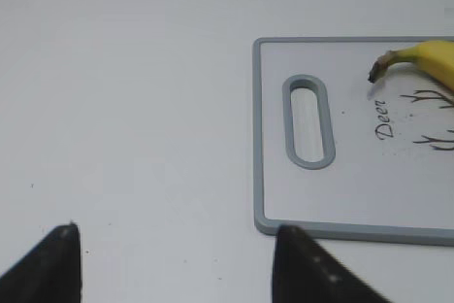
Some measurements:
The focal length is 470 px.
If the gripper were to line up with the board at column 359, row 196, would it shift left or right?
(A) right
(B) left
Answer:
(A) right
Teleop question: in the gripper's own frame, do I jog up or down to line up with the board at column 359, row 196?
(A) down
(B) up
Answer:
(A) down
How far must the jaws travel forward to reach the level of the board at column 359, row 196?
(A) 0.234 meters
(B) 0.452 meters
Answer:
(A) 0.234 meters
